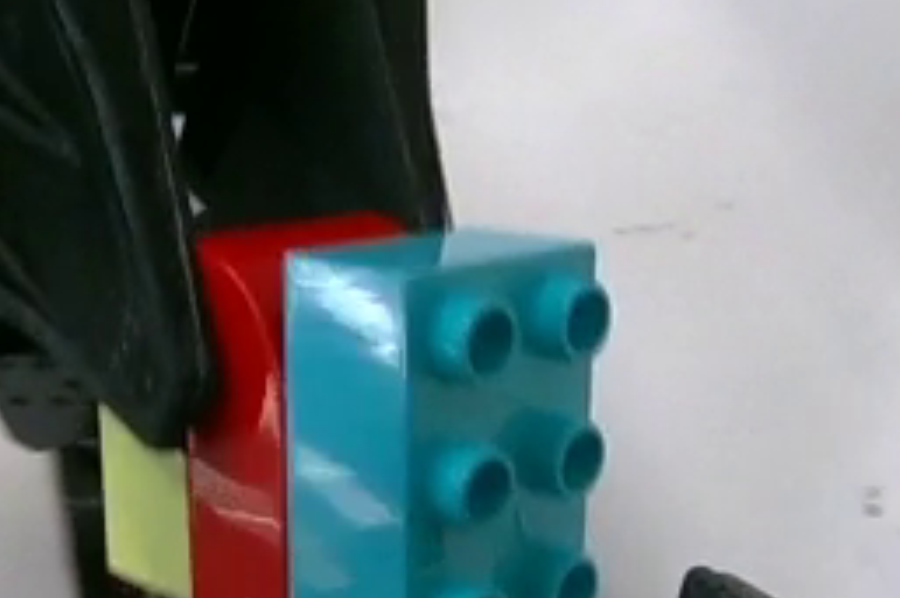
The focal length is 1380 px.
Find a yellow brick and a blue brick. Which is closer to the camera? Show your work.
Yellow brick: at (148, 522), depth ≈ 17.7 cm
Blue brick: at (446, 449), depth ≈ 14.4 cm
Depths: 14.4 < 17.7
Closer: blue brick
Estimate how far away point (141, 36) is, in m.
0.165
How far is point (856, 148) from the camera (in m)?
0.434
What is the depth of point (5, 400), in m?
0.439
